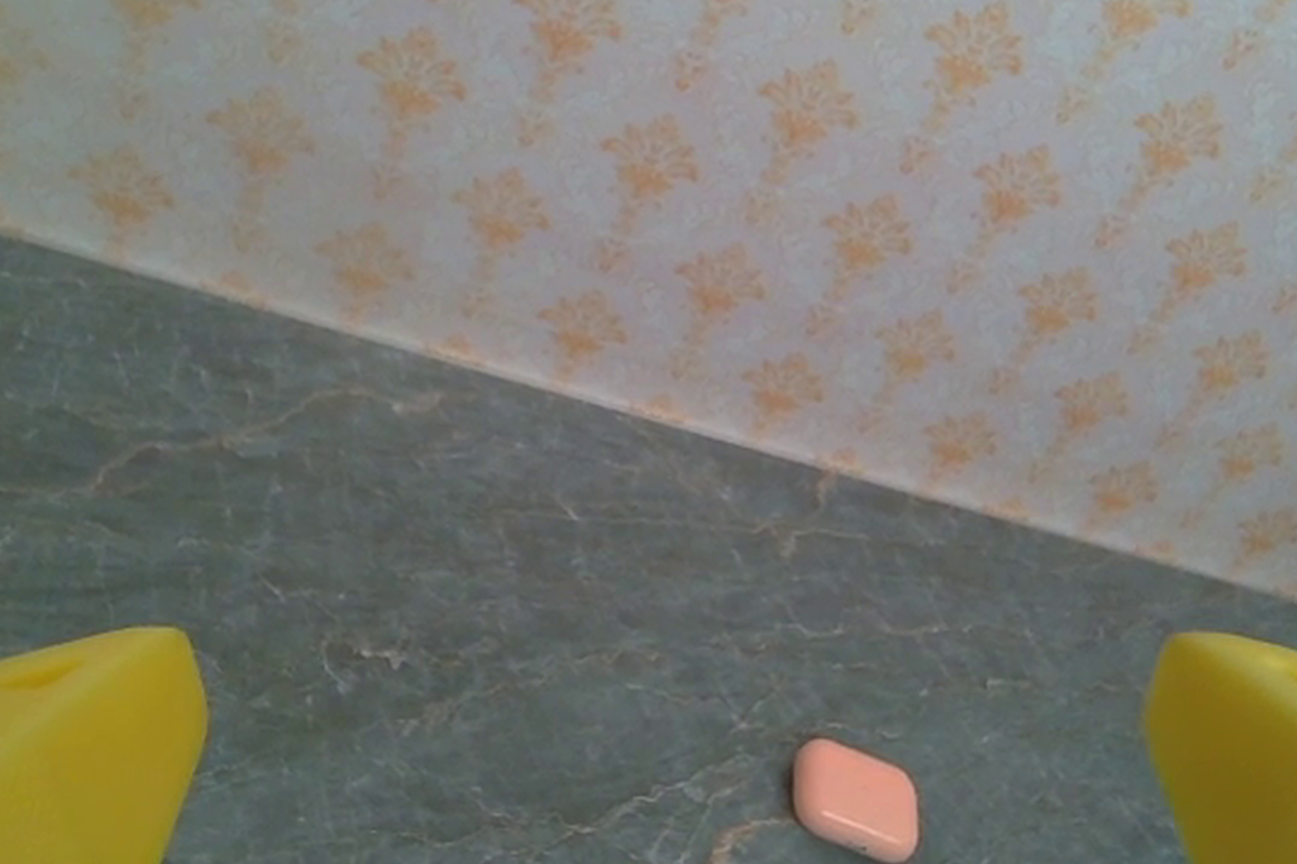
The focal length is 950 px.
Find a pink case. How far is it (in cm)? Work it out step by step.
Location: (853, 795)
Edge pixels: (796, 776), (918, 826)
Apparent size = √((918 − 796)² + (826 − 776)²) = 132 px
Real size ≈ 6.0 cm
Depth = focal length × real size / apparent size = 950 × 6.0 / 132 = 43.2 cm
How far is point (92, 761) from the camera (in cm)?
7.8
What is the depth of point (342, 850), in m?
0.35
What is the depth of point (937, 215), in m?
0.58
